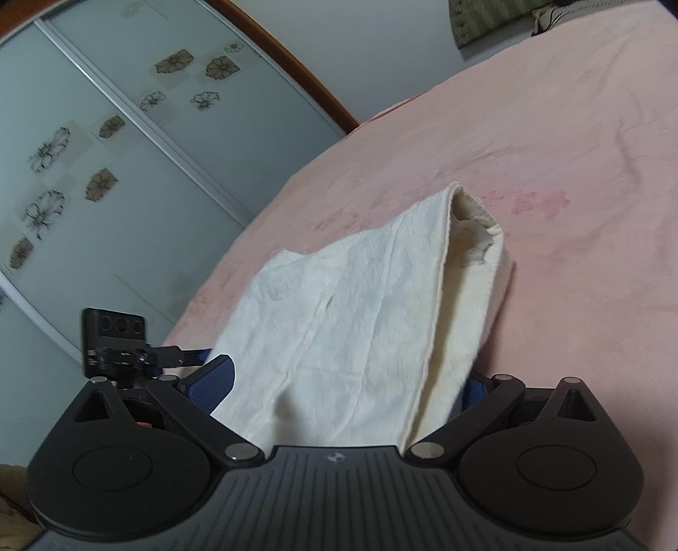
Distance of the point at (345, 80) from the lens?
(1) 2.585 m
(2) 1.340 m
2

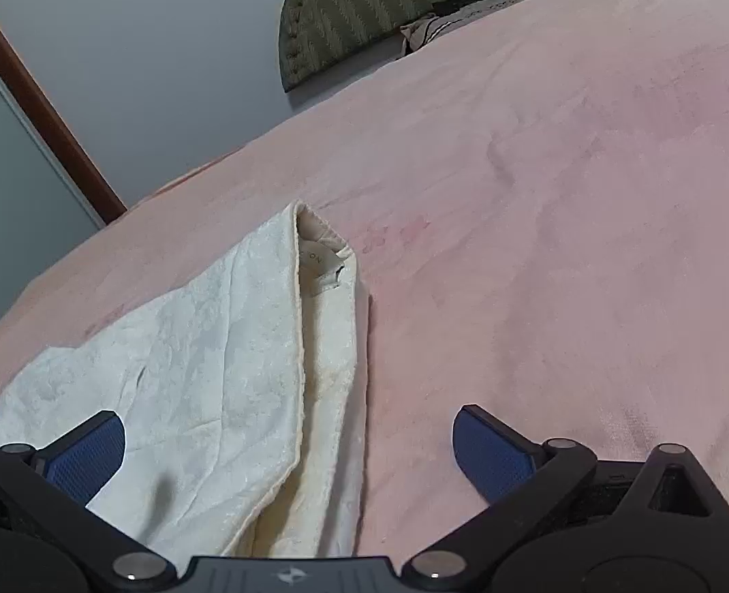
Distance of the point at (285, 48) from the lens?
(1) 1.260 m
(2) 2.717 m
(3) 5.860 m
1

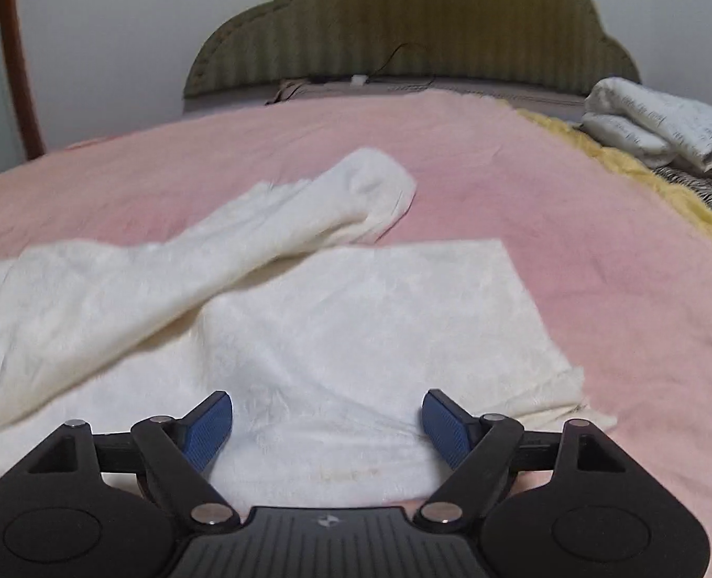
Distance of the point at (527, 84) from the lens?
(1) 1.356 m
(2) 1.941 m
1

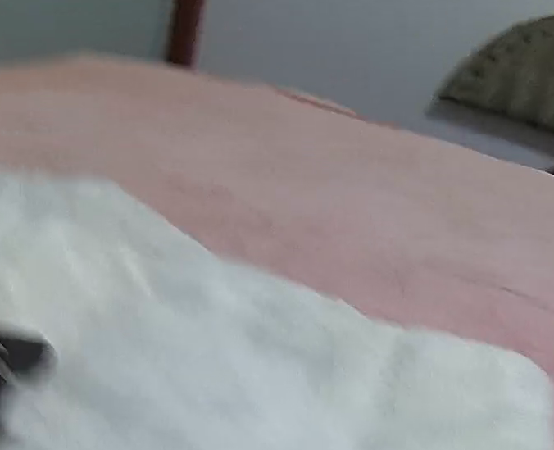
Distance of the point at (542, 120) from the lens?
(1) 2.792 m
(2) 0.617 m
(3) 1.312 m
3

